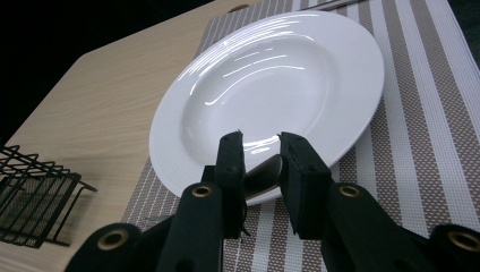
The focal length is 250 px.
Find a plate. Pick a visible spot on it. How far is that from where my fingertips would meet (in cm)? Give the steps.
Where the fingertips would meet: pixel (259, 150), depth: about 11.2 cm
Plate: pixel (289, 76), depth: about 24.7 cm
Ahead = object depth - fingertip depth = 24.7 - 11.2 = 13.5 cm
Right of the fingertips: about 4.1 cm
Down from the fingertips: about -6.6 cm
Straight-line distance = sqrt(ahead^2 + right^2 + down^2) = sqrt(13.5^2 + 4.1^2 + (-6.6)^2) = 15.6 cm
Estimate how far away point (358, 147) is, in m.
0.181
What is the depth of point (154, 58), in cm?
45.0
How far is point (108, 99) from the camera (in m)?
0.439
